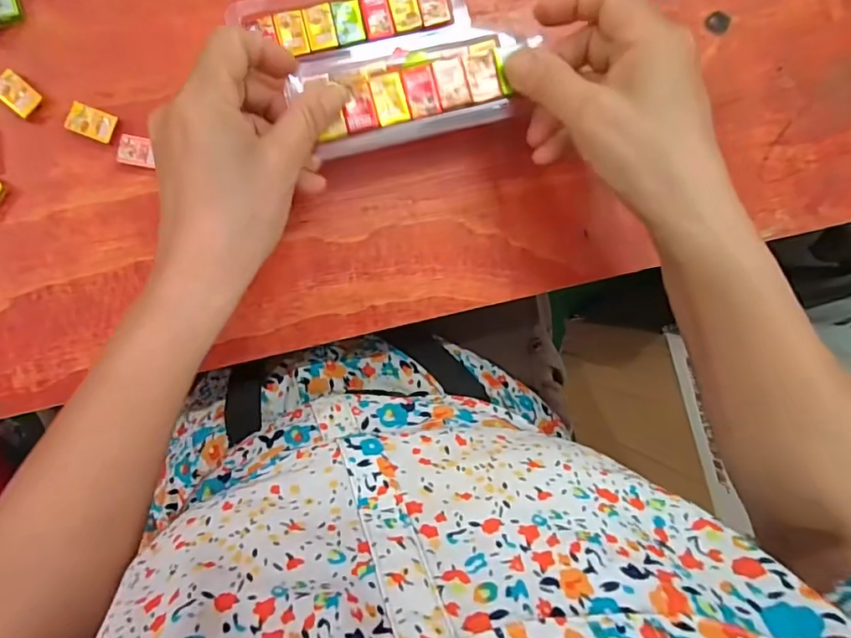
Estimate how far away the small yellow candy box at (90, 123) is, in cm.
29.4
